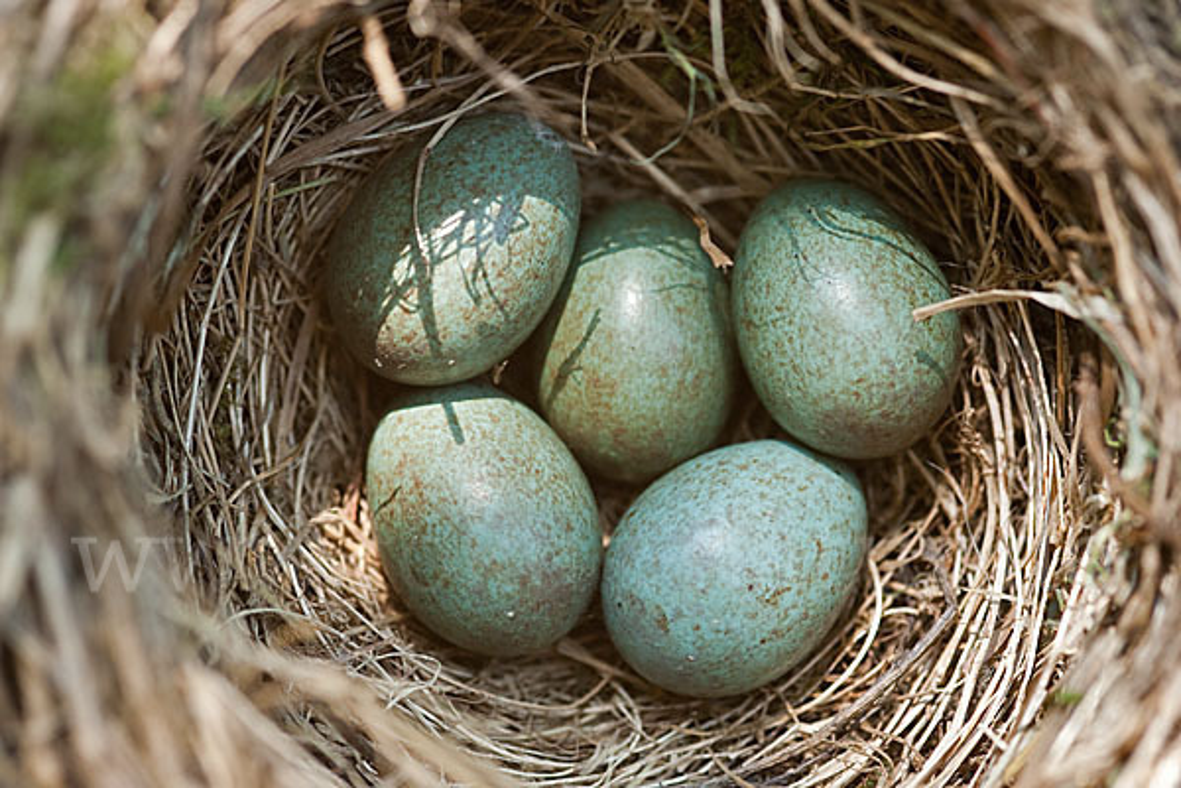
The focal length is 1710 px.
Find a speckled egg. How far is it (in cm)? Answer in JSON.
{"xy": [843, 320], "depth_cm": 16.2}
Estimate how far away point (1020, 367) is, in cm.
16.3
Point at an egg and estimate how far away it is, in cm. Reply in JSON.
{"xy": [638, 345], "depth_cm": 17.0}
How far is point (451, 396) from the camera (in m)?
0.169
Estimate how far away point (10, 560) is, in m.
0.120
